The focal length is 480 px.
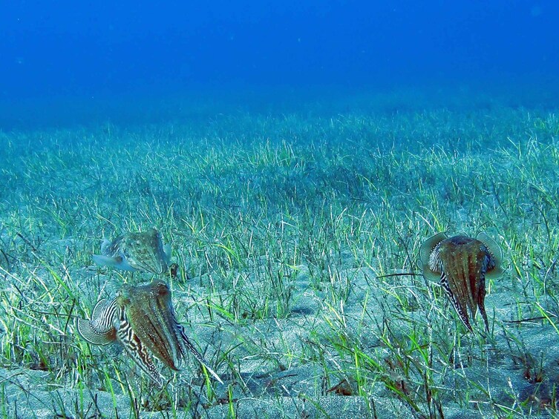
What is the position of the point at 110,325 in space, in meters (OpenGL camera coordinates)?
(-0.75, -0.51, -2.17)

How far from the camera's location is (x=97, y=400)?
2.46 metres

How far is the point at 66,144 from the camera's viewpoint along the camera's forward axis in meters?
17.2

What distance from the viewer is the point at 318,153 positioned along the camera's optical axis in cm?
1071

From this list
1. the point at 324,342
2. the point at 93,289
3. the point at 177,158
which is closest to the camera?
the point at 324,342

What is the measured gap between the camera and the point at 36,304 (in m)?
3.31

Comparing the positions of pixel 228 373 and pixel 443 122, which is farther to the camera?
pixel 443 122

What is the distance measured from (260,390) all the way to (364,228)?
10.3ft

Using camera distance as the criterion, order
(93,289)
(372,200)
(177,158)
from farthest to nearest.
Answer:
1. (177,158)
2. (372,200)
3. (93,289)

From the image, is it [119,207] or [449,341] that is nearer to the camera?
[449,341]

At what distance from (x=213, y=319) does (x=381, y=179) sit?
4883mm

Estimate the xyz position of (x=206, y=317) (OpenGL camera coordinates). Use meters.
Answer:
(-0.53, -0.79, -3.53)

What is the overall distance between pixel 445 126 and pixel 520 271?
11.5 m

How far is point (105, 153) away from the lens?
1410cm

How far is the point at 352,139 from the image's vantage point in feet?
42.4

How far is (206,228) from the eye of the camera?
578 centimetres

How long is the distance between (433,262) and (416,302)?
80cm

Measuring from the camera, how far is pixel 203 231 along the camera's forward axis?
5.33m

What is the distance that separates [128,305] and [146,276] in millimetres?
2389

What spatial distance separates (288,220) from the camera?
6.12 metres

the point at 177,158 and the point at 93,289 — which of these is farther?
the point at 177,158

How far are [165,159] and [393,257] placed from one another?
8.44 metres

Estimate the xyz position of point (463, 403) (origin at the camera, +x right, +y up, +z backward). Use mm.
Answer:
(822, -869, -2149)
